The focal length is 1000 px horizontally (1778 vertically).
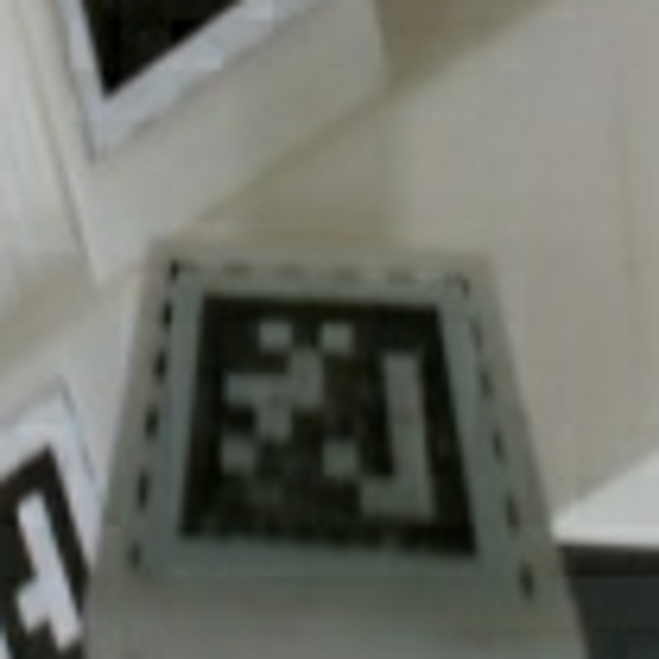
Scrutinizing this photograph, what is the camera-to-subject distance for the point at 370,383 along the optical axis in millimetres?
75

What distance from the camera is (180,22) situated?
9.2 centimetres

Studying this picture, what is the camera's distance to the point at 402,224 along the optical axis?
9.7 cm

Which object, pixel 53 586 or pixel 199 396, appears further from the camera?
pixel 53 586

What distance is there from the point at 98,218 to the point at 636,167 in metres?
0.05

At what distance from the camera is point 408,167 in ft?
0.32

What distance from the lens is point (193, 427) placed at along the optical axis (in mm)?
70

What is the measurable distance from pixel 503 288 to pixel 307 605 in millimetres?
45

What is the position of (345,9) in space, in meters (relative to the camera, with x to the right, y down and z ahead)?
(0.002, -0.017, 0.094)

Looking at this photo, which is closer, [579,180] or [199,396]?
[199,396]

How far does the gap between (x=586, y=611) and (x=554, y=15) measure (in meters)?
0.15

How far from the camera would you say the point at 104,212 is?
0.310 ft

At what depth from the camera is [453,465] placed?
7.0cm

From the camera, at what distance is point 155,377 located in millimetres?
73

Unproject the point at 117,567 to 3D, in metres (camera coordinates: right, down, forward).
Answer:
(-0.013, 0.008, 0.062)

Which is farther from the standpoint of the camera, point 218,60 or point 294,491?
point 218,60

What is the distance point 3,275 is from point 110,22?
2.2 centimetres

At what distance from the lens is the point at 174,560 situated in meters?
0.06

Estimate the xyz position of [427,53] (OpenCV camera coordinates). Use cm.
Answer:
(1.0, -1.5, 9.8)

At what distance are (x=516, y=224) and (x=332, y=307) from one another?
2.7 cm

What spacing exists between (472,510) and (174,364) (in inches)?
0.88
